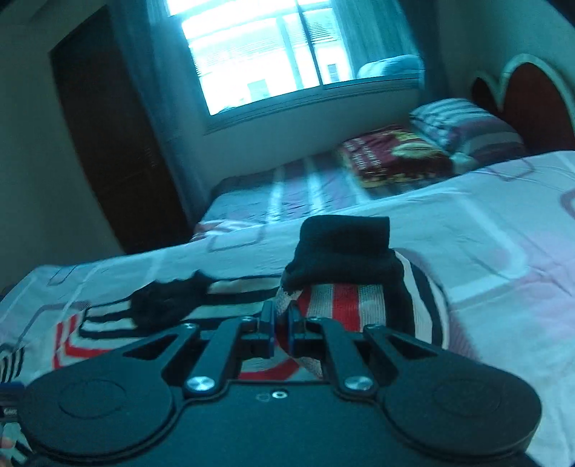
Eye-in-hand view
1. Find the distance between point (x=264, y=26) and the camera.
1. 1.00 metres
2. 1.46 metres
2
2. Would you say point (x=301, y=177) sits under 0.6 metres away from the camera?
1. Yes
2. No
2
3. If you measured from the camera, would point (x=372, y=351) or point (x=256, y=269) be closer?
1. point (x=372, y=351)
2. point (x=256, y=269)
1
